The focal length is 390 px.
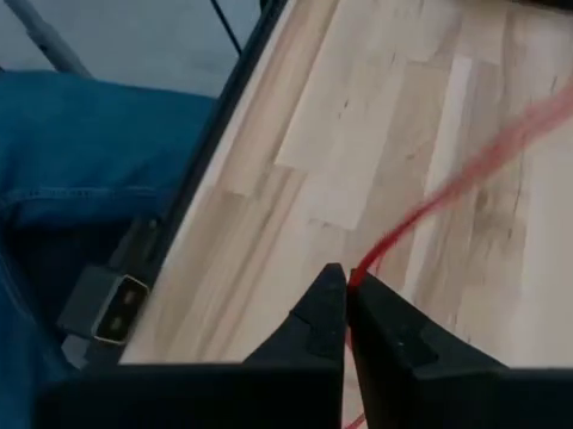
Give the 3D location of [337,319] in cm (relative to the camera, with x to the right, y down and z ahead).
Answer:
(1.0, 2.0, 7.2)

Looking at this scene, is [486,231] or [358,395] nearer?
[358,395]

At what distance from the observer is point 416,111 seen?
351mm

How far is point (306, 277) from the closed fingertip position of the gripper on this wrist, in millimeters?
192

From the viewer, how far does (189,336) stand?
0.286 meters

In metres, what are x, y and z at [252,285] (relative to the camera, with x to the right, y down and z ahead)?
(-0.026, 0.054, 0.298)

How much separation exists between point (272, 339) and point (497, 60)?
16.18 inches

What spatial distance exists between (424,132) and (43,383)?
491 mm

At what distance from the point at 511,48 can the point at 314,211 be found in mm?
270

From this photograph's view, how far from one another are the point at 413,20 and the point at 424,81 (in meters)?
0.080

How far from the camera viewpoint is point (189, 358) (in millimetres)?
280

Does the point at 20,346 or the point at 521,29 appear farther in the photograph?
the point at 20,346

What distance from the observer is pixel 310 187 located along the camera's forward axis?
327 mm

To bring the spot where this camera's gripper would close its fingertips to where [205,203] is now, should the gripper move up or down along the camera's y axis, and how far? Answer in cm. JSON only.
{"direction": "up", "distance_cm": 2.8}

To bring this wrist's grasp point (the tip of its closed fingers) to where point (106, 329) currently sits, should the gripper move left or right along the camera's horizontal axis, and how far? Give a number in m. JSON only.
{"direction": "left", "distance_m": 0.130}

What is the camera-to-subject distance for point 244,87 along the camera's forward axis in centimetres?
36.9

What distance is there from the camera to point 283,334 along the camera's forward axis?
0.067 m

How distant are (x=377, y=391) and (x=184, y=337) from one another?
0.239 m

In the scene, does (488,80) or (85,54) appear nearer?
(488,80)

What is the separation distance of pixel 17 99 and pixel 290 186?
403 millimetres

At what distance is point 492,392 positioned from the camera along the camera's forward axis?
3.6cm

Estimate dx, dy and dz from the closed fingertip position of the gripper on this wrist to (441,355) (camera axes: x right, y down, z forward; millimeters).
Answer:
(6, 3, -50)

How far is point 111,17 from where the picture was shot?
1440 millimetres

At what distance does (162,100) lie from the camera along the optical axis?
1.577 ft

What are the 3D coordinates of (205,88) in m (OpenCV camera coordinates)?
(-0.266, -0.419, 1.305)

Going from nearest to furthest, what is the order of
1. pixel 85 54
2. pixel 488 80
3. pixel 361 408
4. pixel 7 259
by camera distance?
pixel 361 408, pixel 488 80, pixel 7 259, pixel 85 54

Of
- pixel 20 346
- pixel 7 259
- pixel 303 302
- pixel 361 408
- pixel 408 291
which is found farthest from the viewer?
pixel 7 259
